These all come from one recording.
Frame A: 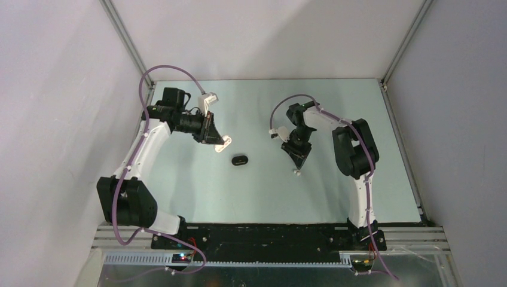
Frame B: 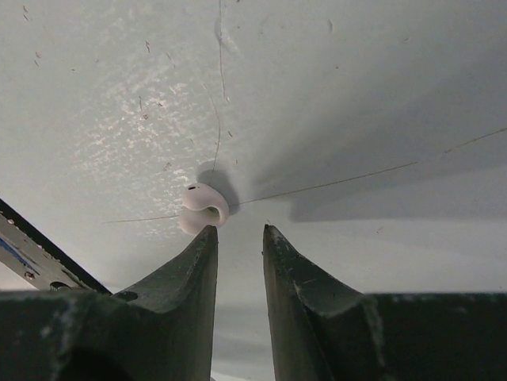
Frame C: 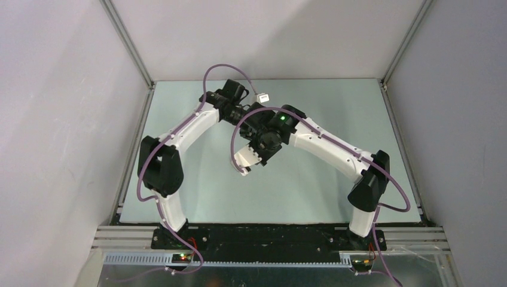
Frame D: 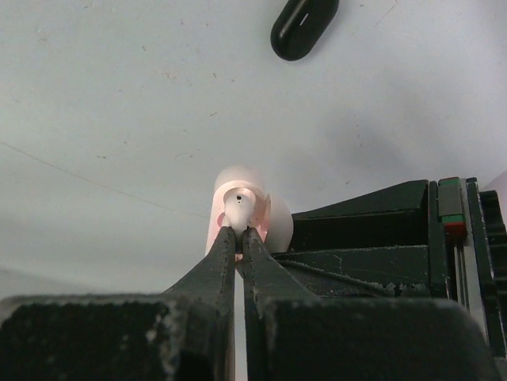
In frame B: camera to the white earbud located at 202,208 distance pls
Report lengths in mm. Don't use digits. one hundred fifty-five millimetres
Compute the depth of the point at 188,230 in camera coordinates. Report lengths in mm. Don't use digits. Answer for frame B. one hundred sixty-four millimetres
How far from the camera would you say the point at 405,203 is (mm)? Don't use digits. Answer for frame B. one hundred twenty-four millimetres
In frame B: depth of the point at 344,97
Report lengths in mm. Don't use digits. one hundred four millimetres
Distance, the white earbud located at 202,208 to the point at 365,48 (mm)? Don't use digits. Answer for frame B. ninety-five millimetres
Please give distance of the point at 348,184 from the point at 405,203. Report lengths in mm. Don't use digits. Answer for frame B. twenty-one millimetres
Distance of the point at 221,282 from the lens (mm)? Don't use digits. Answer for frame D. eighty-four millimetres
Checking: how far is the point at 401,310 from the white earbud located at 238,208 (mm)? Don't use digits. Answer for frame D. one hundred six millimetres
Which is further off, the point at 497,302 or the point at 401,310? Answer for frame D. the point at 497,302
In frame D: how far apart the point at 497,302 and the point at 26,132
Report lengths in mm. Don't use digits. three hundred twenty-three millimetres
